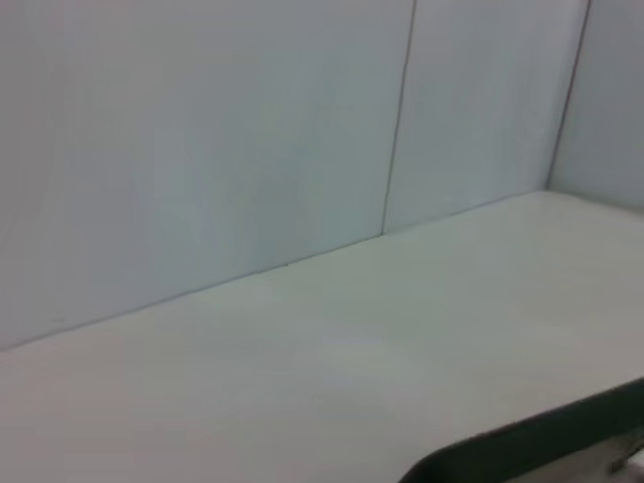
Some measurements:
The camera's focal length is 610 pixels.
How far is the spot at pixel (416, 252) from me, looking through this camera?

23 inches.

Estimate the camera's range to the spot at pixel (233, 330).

16 inches.

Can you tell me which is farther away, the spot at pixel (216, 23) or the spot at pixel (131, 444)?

The spot at pixel (216, 23) lies farther out.

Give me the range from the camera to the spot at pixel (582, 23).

About 32 inches.

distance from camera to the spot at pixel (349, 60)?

Estimated at 19 inches.

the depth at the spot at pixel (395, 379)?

About 15 inches from the camera.

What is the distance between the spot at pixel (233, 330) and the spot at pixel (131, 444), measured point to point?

roughly 5 inches

